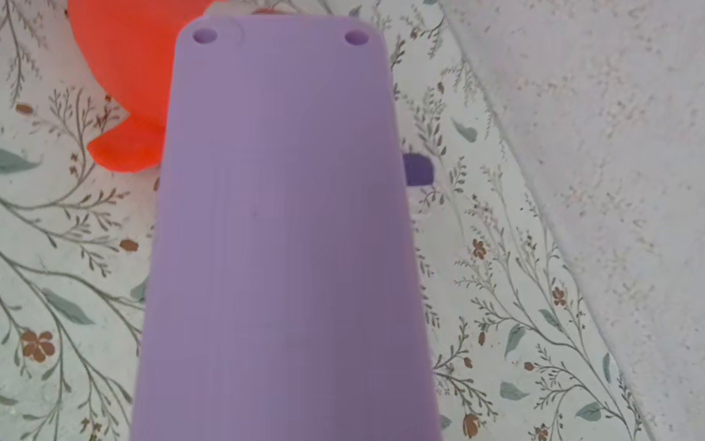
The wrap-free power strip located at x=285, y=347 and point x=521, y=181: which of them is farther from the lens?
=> Point x=521, y=181
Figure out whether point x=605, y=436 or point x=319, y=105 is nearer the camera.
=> Point x=319, y=105
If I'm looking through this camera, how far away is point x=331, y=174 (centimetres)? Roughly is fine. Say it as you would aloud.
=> Twelve centimetres
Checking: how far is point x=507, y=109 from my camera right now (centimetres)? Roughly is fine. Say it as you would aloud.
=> Forty-eight centimetres
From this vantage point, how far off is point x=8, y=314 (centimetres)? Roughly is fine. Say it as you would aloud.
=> Twenty-four centimetres
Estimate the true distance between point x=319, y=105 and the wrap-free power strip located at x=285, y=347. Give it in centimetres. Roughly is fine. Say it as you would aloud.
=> Six centimetres
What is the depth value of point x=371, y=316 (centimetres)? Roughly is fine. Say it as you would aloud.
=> Ten centimetres
